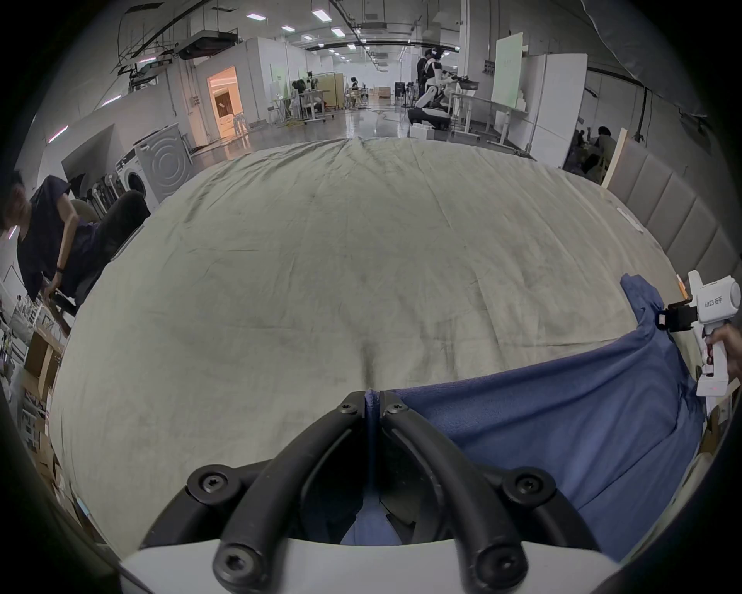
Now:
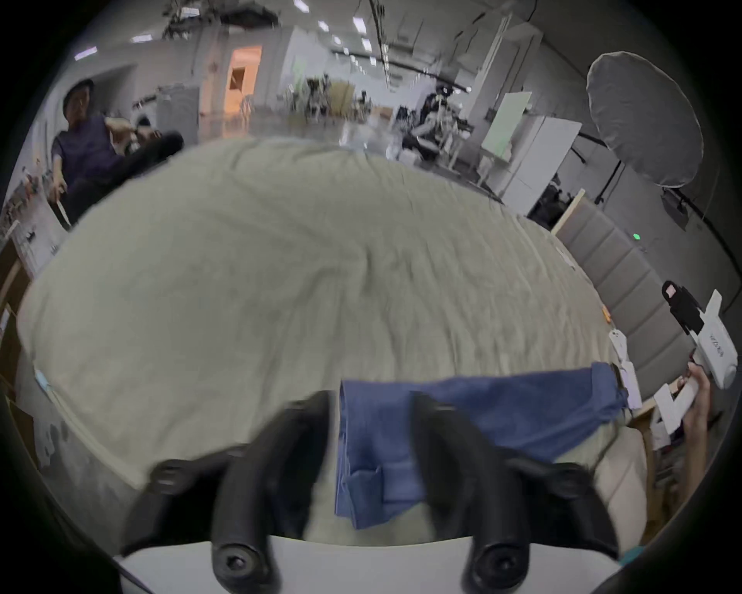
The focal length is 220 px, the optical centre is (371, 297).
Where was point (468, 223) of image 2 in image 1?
[518, 205]
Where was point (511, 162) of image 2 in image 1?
[528, 111]
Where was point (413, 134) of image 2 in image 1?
[417, 106]
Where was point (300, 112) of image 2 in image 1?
[296, 116]
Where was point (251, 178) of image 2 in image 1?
[206, 229]
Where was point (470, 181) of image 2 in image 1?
[491, 141]
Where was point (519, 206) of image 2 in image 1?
[551, 158]
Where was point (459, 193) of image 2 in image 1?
[491, 161]
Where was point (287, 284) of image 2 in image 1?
[230, 442]
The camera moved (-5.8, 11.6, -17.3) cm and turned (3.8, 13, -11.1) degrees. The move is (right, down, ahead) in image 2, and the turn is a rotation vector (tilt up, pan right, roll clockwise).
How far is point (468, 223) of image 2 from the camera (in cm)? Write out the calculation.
In image 1: (518, 205)
Lens distortion: too large to triangulate
Depth by eye ≈ 59.1 cm
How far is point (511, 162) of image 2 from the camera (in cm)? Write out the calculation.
In image 1: (528, 111)
Lens distortion: too large to triangulate
Depth by eye ≈ 279.2 cm
